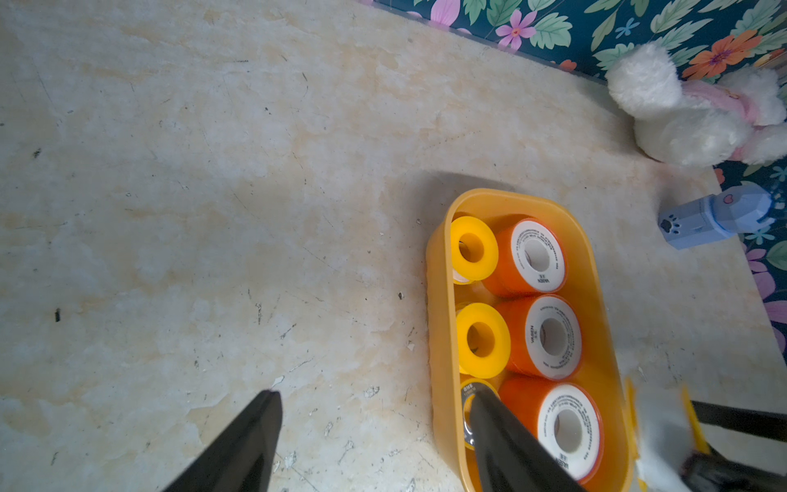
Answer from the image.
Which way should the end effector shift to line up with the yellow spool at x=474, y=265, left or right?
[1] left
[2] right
2

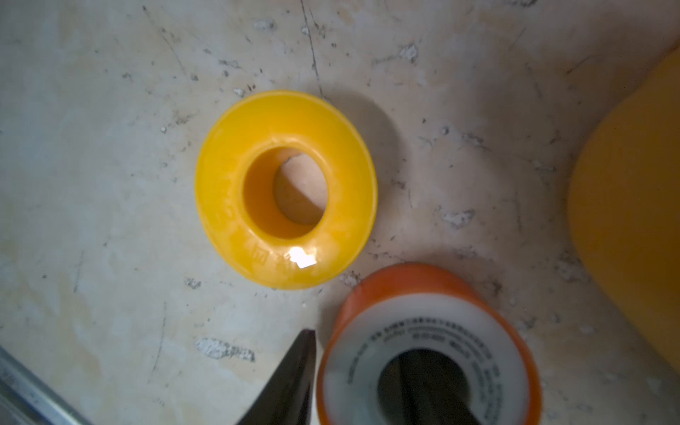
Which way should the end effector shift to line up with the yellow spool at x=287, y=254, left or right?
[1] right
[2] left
2

